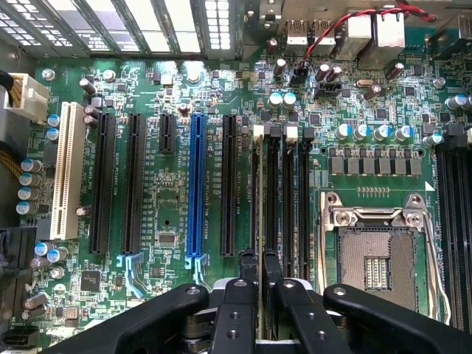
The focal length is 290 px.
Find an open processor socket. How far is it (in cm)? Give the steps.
Pixel: (376, 258)
Edge pixels: (317, 256), (436, 258)
Size in pixels = √((436 - 317)² + (258 - 256)²) = 119 px
Physical size ≈ 7.5 cm
Distance from the camera = focal length × physical size / size in pixels = 290 × 7.5 / 119 = 18.3 cm
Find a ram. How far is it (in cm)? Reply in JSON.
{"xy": [258, 192], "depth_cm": 18.7}
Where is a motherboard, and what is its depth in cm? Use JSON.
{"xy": [169, 221], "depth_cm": 18.8}
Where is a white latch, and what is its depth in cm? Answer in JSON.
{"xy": [258, 130], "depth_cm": 17.7}
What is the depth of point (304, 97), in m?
0.198
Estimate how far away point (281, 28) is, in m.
0.192
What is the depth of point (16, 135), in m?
0.188
